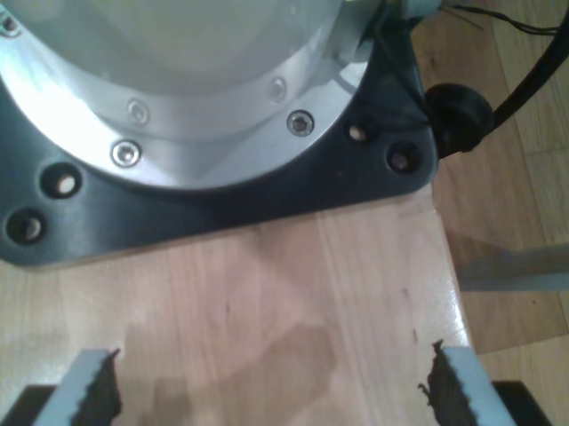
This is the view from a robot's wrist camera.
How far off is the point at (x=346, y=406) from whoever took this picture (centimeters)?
17.7
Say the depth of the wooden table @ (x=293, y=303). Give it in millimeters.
180
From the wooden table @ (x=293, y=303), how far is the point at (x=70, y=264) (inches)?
2.9
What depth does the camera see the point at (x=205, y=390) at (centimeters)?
17.3
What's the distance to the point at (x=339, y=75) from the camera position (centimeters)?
17.3
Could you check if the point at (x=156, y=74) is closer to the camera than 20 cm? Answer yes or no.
yes
